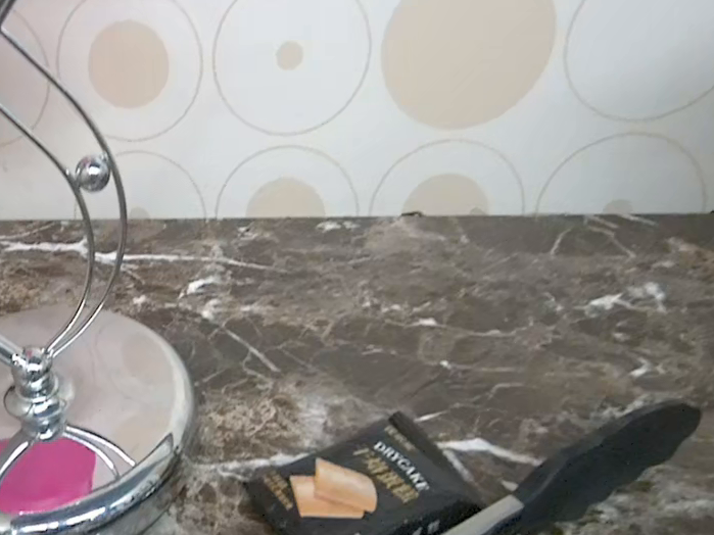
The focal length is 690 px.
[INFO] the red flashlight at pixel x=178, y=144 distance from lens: No red flashlight visible
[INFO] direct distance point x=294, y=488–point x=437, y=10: 13 in
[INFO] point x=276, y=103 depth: 19 in
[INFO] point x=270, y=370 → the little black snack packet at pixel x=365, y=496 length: 4 in
